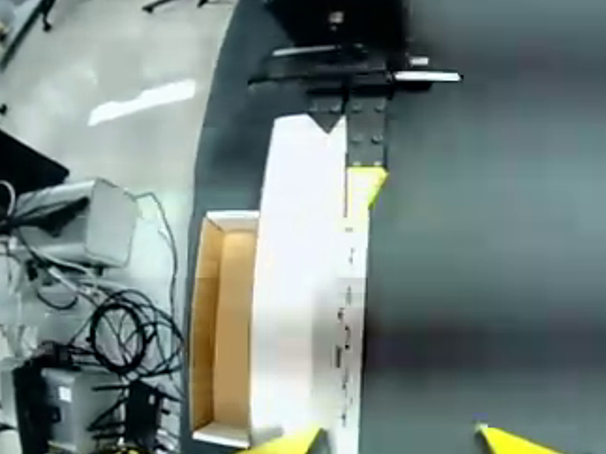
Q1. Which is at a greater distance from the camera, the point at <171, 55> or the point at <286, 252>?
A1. point at <171, 55>

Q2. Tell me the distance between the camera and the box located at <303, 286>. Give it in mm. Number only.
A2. 148

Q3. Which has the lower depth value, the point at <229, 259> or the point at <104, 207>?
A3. point at <229, 259>

